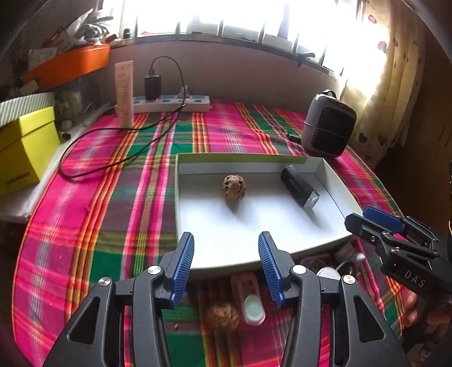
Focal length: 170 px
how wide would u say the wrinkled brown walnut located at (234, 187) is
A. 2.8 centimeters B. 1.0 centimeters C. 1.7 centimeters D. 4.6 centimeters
A
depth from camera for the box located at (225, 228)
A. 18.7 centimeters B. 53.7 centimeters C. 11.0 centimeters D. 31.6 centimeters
A
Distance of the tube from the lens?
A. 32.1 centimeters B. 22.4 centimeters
B
